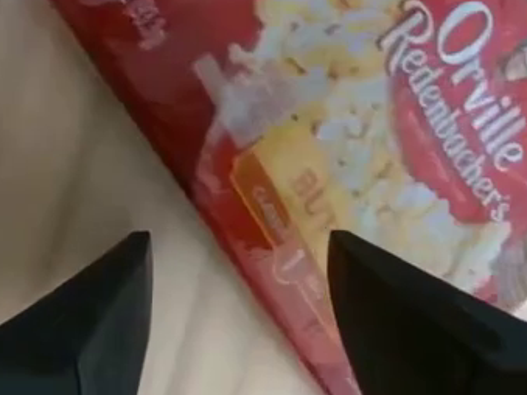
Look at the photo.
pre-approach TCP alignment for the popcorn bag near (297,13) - 0.010 metres right, 0.048 metres up.
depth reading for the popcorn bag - 0.105 metres.
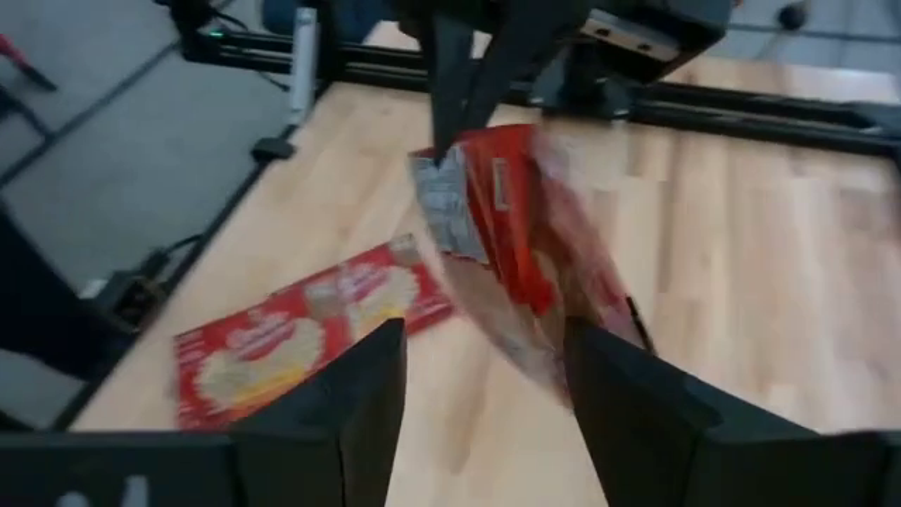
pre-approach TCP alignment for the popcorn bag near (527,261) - 0.011 metres right, 0.012 metres up.
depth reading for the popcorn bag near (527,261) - 0.122 metres.
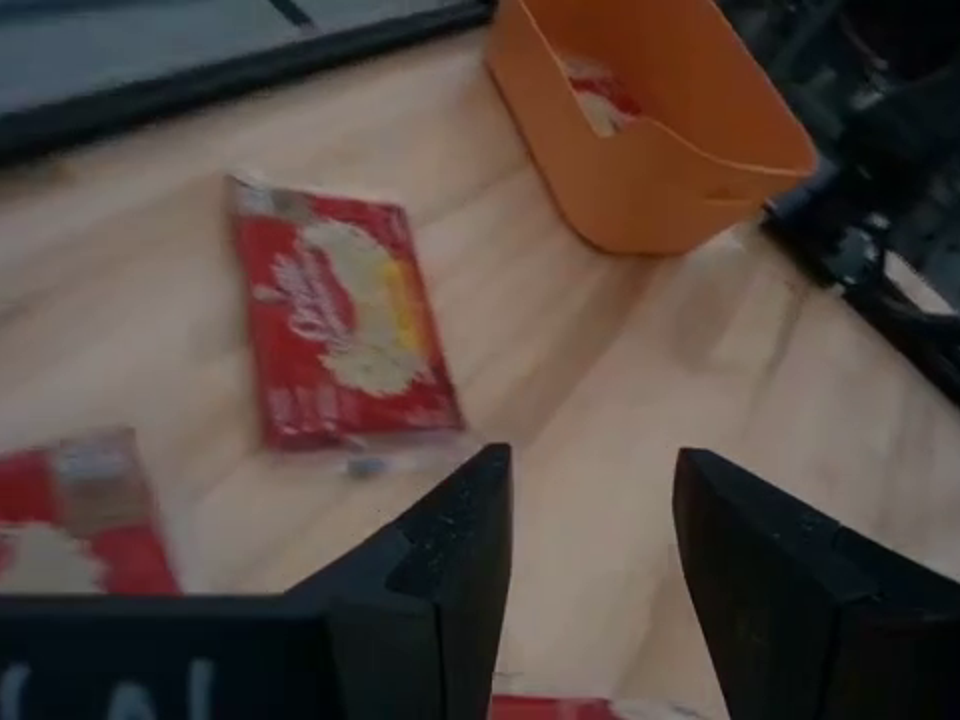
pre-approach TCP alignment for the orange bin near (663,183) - 0.068 metres right, 0.023 metres up.
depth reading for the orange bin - 0.434 metres.
